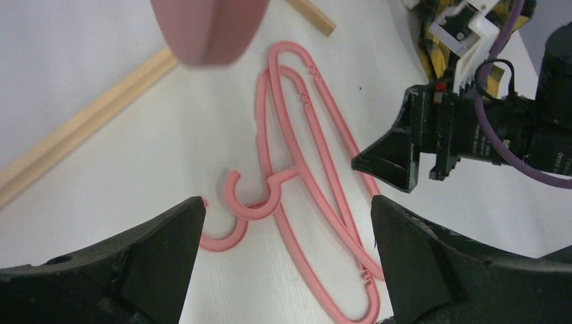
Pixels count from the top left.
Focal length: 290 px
<question>Is the beige strip at pixel (x=30, y=165) left or right of the gripper, and by how much in cm? Answer in JSON. Use signs: + is right.</question>
<answer>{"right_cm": -27}</answer>
<question>If the hand keeps moving straight where it points, how far until the fingertips are level with the beige strip at pixel (x=30, y=165) in cm? Answer in JSON.</question>
<answer>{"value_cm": 11}</answer>
